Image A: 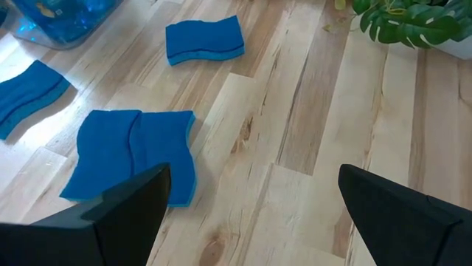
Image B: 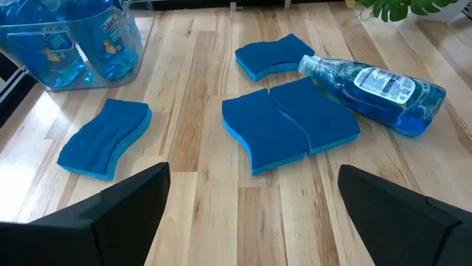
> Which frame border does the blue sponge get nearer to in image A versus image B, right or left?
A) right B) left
A
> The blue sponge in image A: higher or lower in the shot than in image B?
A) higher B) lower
A
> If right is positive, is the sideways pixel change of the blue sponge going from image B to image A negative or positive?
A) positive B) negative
A
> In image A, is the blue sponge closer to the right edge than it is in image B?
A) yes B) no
A
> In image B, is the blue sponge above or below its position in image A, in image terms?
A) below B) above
A
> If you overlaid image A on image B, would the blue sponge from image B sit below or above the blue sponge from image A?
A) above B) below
B
